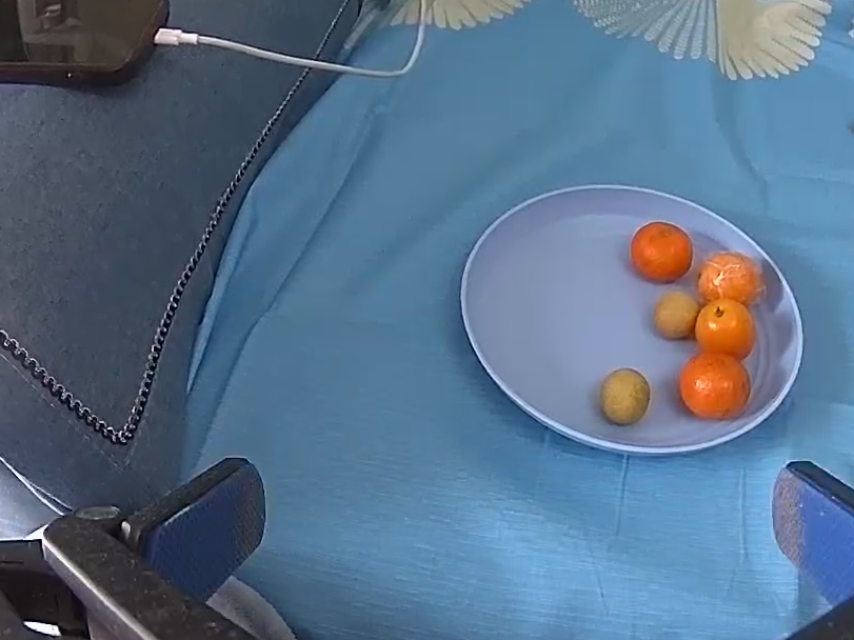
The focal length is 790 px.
**Question:** Which direction, right or left, would you tug the dark phone to get it farther from the middle of the image?
**Answer:** Left

**Question:** If the robot collected items in top-down order as shown in the photo, which of the dark phone or the yellow-brown round fruit at (624, 394) would be collected earlier?
**Answer:** The dark phone

**Question:** If the dark phone is going to bump into the yellow-brown round fruit at (624, 394) by moving sideways, it has to move which way in the picture, right or left?
**Answer:** Right

**Question:** When a scanner sweeps this picture from top to bottom, does it reach the dark phone earlier than the yellow-brown round fruit at (624, 394)?
**Answer:** Yes

